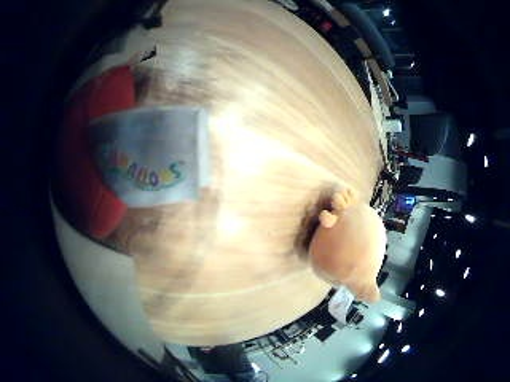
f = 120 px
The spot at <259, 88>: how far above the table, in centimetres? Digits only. 0.0
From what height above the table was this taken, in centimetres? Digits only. 8.6
